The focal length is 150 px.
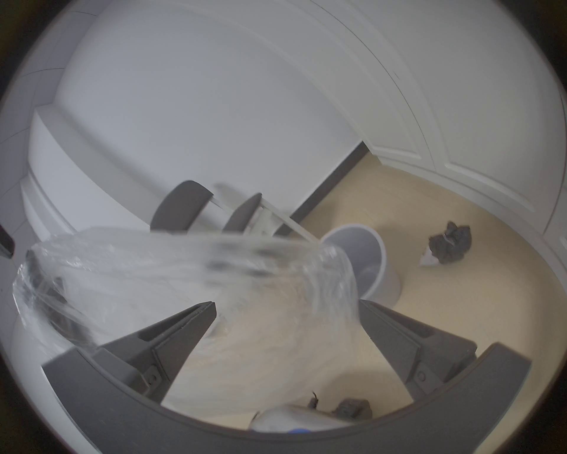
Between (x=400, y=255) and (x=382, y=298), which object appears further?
(x=400, y=255)

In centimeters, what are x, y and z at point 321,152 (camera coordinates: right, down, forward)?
(23.1, -46.1, 86.3)

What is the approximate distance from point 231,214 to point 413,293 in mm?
885

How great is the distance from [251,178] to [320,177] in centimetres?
44.2

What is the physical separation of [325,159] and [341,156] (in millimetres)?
113

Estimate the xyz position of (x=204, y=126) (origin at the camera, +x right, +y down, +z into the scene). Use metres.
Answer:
(-0.451, -0.577, 0.707)

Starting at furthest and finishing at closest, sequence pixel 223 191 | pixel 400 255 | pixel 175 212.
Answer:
pixel 223 191 > pixel 175 212 > pixel 400 255

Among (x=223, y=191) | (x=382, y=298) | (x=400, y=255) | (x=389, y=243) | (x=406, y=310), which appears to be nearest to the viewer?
(x=382, y=298)

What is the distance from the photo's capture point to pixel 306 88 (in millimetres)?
658

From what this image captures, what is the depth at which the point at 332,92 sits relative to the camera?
0.475 metres

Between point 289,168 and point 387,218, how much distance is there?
0.615 meters

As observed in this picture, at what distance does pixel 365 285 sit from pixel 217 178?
0.951 metres

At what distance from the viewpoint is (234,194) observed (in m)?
0.945

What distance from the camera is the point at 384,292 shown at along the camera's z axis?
0.289 metres

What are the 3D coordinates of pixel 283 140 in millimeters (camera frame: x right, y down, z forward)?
(2, -502, 811)

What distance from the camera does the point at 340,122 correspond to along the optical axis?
77.3 centimetres

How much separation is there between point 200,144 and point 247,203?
1.820 feet

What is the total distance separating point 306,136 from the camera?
80.6cm

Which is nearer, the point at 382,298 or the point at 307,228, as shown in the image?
the point at 382,298

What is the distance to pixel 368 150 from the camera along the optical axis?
86.9 cm

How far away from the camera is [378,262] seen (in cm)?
46.3

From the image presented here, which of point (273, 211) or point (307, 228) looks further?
point (307, 228)

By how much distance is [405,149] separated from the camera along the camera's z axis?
16.88 inches
